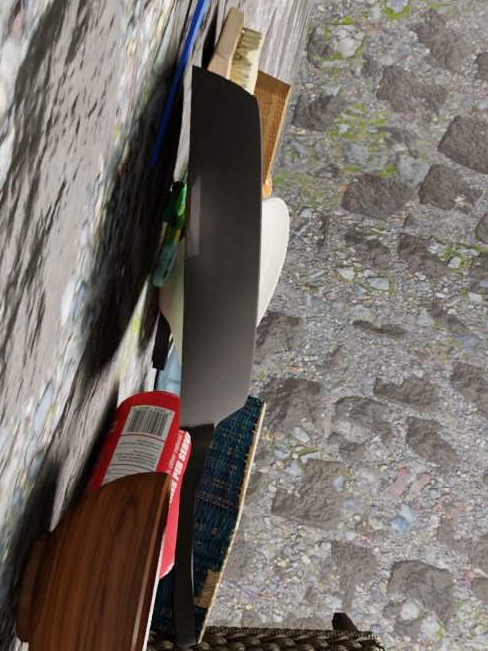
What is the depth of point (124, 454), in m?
0.614
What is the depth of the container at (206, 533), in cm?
80.9
